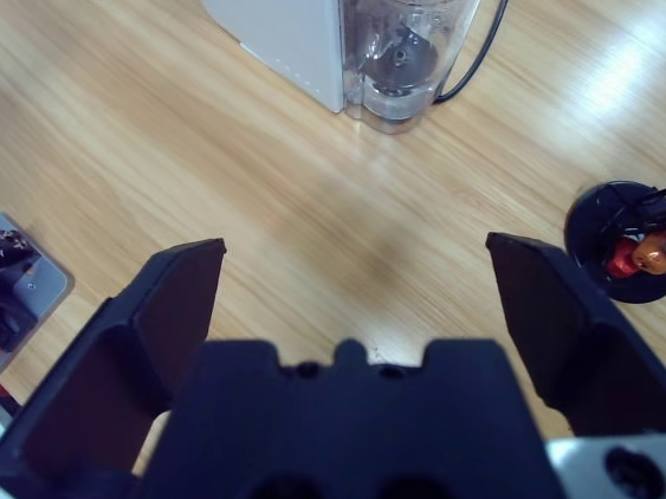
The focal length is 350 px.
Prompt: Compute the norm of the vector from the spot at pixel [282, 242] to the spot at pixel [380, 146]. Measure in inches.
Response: Just about 5.1 in.

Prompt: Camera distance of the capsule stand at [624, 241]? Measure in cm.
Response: Roughly 27.4 cm.

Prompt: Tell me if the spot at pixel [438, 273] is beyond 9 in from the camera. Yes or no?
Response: Yes

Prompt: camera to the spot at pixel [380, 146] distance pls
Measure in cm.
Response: Roughly 33.5 cm.

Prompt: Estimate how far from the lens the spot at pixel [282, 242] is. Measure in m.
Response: 0.323 m.

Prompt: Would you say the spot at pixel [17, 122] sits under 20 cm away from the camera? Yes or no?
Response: No

